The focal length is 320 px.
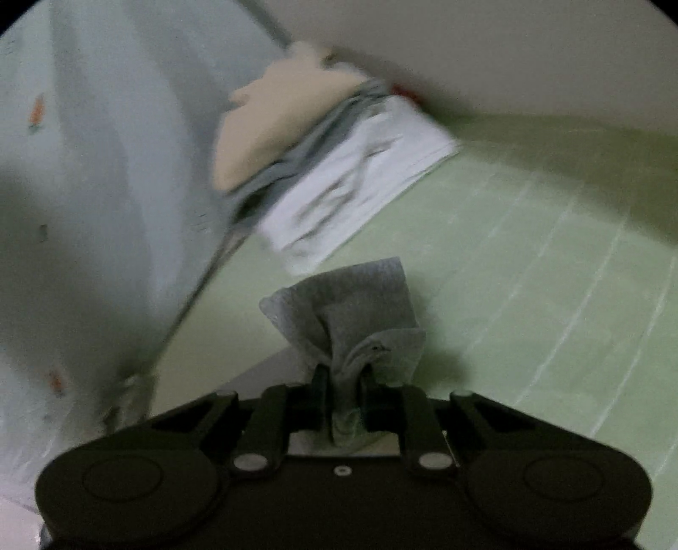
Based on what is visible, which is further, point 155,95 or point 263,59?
point 263,59

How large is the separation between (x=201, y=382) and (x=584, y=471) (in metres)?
0.389

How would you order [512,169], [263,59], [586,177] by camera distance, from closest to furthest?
[586,177], [512,169], [263,59]

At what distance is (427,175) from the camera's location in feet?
1.014

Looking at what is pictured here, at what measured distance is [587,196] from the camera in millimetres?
176

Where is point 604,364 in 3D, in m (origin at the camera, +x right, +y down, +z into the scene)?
(0.133, 0.036, 0.120)

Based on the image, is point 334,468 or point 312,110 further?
point 312,110

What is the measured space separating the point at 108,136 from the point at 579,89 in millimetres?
587

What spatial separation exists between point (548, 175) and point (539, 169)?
0.043ft

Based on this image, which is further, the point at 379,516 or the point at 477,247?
the point at 477,247

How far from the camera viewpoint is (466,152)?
293mm

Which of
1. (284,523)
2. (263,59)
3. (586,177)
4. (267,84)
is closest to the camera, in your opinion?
(284,523)

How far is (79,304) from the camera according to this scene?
39.0cm

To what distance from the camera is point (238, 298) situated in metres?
0.416

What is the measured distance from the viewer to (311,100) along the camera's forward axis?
25.1 centimetres

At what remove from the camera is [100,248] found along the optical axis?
15.37 inches

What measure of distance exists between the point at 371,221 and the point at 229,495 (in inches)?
11.88

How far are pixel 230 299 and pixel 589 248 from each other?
1.388 ft

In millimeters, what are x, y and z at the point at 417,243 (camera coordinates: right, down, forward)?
(60, -43, 260)

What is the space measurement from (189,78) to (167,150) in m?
0.122

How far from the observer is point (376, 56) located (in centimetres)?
33.3

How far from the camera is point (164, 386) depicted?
416 millimetres

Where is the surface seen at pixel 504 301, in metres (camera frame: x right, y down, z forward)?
(0.099, 0.004, 0.179)
